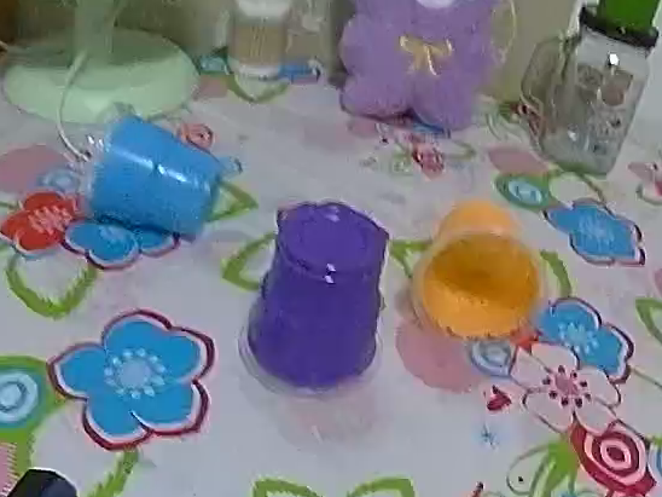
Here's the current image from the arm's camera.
[request] Picture-wise, does getting the purple cup near [315, 296] to the blue cup near [149, 178] require moving it down or up?
1) up
2) down
[reply] 1
[request] Is the width of the purple cup near [315, 296] larger than 29 mm?
1) Yes
2) No
[reply] 1
[request] To get to the purple plush toy in this view, which way must the purple cup near [315, 296] slide, left or right?
1) right
2) left
[reply] 1
[request] The orange cup near [476, 270] is the target. Which way does the small container near [260, 30] have to move in the image to reach it, right or left?
1) right
2) left
[reply] 1
